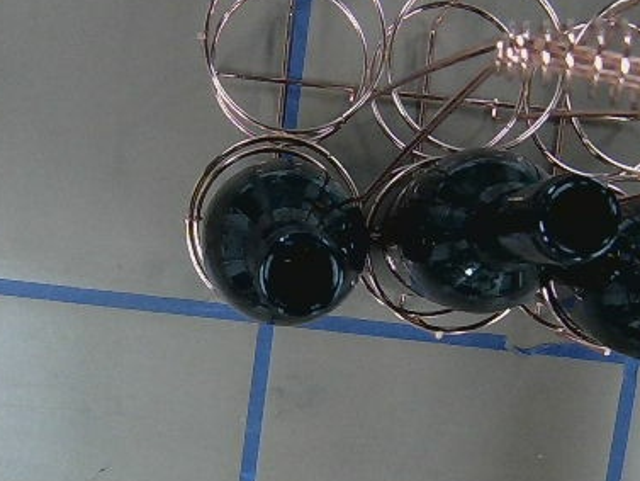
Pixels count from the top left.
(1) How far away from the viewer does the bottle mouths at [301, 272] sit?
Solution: Maybe 23.7 centimetres.
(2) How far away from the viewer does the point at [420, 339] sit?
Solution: Maybe 49.9 centimetres.
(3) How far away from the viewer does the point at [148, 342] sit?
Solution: Maybe 48.5 centimetres.
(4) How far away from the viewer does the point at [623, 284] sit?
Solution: Maybe 33.9 centimetres.
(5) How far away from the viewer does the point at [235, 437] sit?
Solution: Maybe 49.1 centimetres.
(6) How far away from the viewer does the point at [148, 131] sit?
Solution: Maybe 48.3 centimetres.
